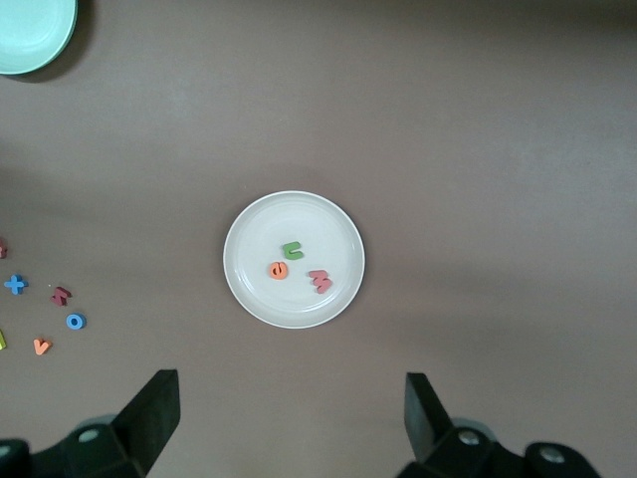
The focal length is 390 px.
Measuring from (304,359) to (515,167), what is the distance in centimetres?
41.4

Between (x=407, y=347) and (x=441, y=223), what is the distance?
19.2 cm

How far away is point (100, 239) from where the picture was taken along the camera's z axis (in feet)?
1.883

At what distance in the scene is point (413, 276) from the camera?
22.14 inches

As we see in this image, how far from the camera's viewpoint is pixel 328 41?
51.6 cm

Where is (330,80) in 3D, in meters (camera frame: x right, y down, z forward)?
(0.013, -0.219, 0.523)

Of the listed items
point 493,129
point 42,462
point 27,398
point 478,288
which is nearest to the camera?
point 42,462

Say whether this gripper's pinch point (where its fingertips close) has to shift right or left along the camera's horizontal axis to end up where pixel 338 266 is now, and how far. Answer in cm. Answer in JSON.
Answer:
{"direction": "right", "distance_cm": 3.6}

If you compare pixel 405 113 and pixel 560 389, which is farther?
pixel 560 389

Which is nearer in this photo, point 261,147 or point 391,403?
point 261,147

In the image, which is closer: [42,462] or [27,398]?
[42,462]

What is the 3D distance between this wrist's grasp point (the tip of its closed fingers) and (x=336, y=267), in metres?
0.395

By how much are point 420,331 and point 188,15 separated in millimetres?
553

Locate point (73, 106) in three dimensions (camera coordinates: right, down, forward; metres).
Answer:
(-0.354, -0.192, 0.544)

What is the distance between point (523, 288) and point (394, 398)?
254 mm

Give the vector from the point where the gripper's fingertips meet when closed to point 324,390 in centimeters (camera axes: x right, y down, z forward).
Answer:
(1.7, 17.4, 43.3)

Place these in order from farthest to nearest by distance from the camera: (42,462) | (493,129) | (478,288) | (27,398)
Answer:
(27,398) → (478,288) → (493,129) → (42,462)

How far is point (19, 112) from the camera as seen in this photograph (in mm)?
549

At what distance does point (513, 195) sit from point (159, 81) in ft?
1.705

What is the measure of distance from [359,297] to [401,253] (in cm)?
8.9

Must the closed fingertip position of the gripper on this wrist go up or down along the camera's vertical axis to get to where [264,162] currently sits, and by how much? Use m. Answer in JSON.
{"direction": "up", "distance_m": 0.170}

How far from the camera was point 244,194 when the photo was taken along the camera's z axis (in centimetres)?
55.4

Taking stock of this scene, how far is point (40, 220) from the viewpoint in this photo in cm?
57.3

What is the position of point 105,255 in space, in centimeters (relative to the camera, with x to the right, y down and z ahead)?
(-32.6, 2.2, 57.7)

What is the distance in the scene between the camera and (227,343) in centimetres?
59.2

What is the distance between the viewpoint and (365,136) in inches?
21.02

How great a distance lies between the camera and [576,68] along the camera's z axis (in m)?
0.509
